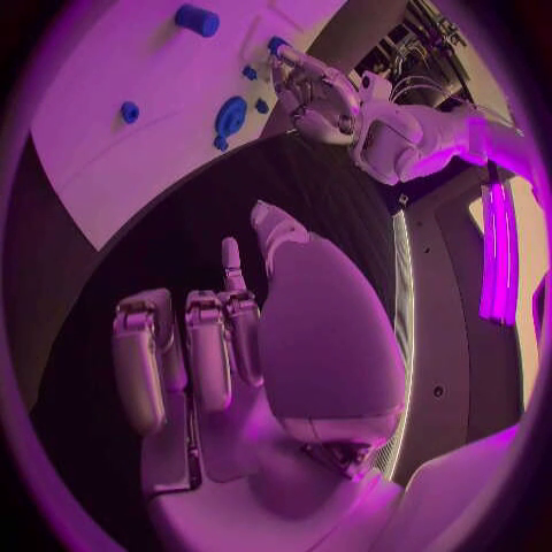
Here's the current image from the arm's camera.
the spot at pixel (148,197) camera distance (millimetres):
176
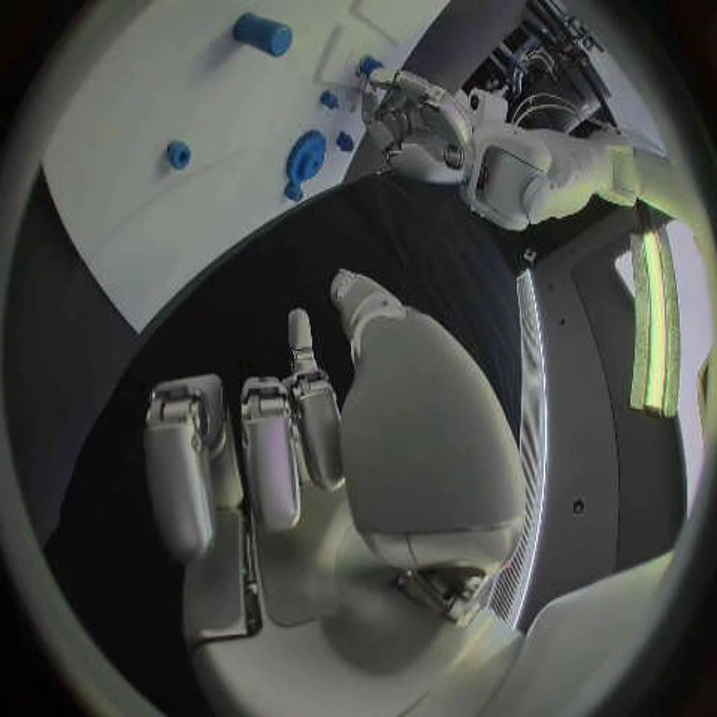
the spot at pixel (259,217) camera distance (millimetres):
225
